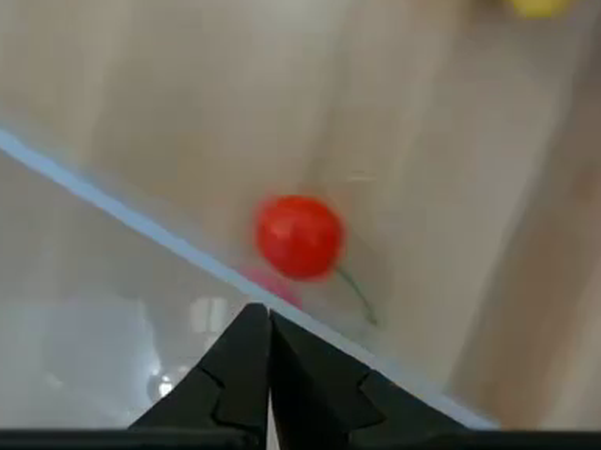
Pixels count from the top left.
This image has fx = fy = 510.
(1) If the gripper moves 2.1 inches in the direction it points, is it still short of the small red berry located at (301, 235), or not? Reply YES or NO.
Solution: NO
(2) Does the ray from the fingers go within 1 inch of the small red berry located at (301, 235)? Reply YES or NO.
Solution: YES
